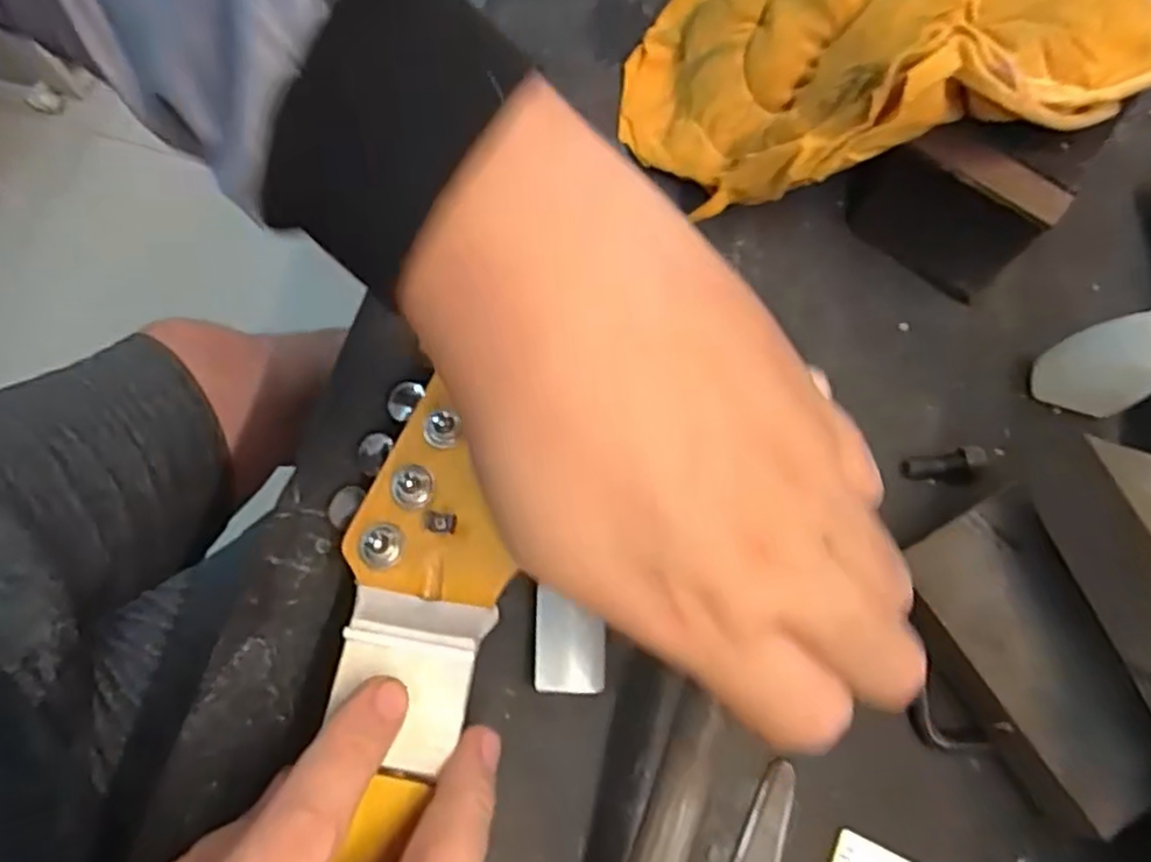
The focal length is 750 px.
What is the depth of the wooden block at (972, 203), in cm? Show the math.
Edge pixels: (868, 161), (1016, 257)
True size ≈ 7.0 cm
Size in the image = √((1016 - 868)² + (257 - 161)²) = 176 px
Distance from the camera = focal length × true size / size in the image = 750 × 7.0 / 176 = 29.8 cm
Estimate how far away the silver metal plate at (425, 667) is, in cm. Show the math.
Edge pixels: (441, 601), (389, 770)
True size ≈ 5.7 cm
Size in the image = √((441 - 389)² + (770 - 601)²) = 177 px
Distance from the camera = focal length × true size / size in the image = 750 × 5.7 / 177 = 24.2 cm
